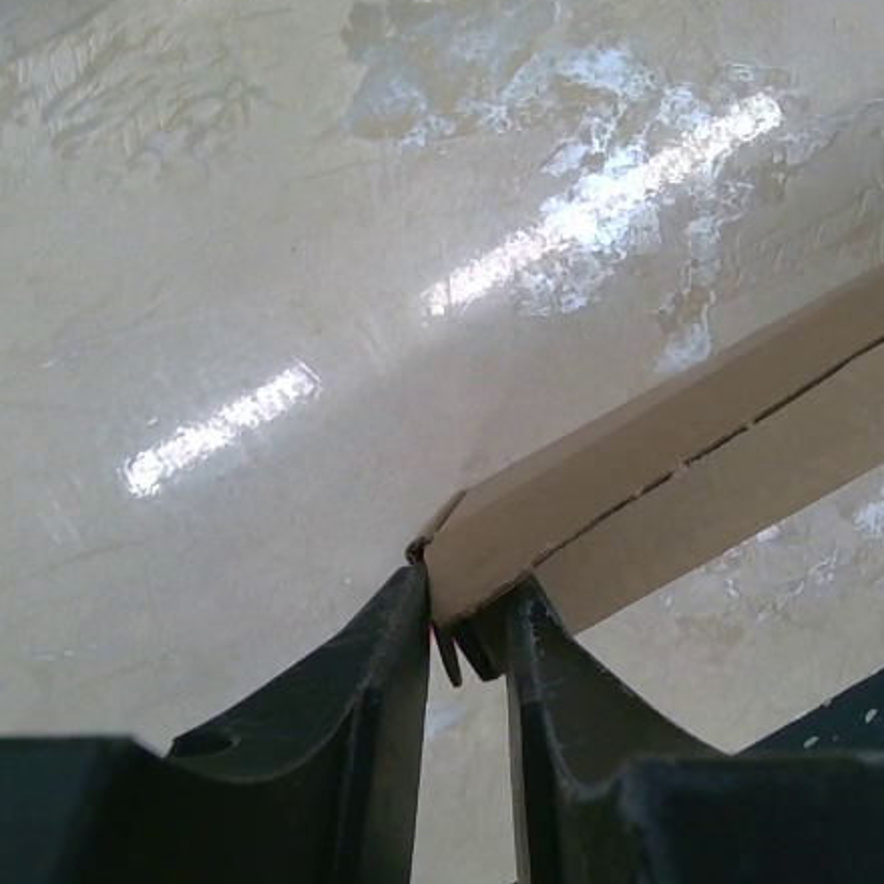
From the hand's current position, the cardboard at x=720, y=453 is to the right.
